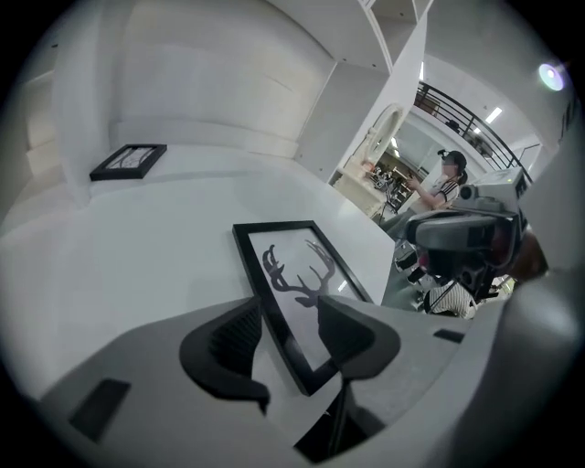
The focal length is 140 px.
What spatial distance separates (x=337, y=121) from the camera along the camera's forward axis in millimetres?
451

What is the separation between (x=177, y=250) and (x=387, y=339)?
0.188m

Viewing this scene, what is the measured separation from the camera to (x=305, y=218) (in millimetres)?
283

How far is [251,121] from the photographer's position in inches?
15.53

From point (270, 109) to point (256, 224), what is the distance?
1.575ft

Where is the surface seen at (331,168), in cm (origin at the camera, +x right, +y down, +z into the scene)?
(16.8, -26.7, 53.9)

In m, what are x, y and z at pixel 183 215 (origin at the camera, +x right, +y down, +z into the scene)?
(-0.148, -0.023, 0.160)

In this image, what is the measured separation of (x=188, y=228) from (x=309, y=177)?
1.519 ft

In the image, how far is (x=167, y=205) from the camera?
0.157 metres

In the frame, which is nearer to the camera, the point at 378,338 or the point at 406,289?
the point at 378,338

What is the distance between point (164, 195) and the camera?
165 millimetres

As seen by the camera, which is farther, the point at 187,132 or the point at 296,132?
the point at 296,132

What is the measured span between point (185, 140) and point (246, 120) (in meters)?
0.211

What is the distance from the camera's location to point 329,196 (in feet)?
1.474

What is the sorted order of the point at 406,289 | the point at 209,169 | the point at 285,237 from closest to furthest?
the point at 285,237 → the point at 209,169 → the point at 406,289

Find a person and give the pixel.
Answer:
[448,178]

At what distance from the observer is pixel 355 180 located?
1.015 meters

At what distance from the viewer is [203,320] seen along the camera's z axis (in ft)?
0.185
